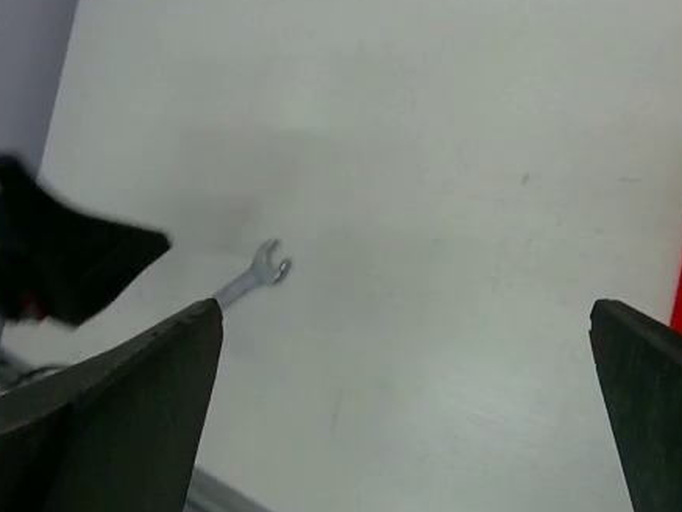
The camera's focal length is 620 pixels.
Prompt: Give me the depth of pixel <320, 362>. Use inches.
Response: 17.8in

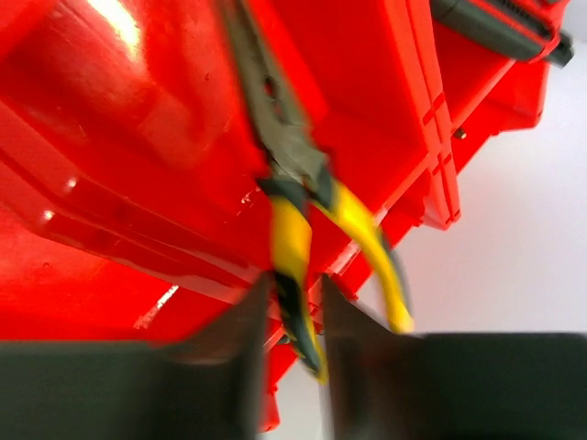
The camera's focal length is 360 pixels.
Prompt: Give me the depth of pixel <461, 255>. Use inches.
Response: 15.5in

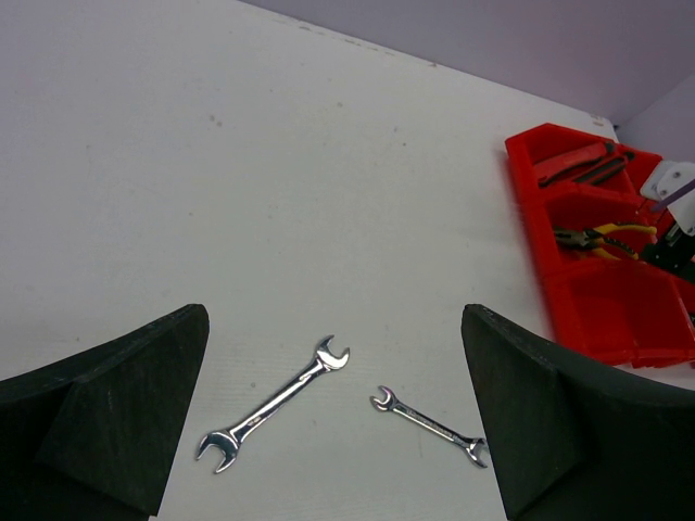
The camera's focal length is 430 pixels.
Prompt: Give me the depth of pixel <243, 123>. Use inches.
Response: 20.3in

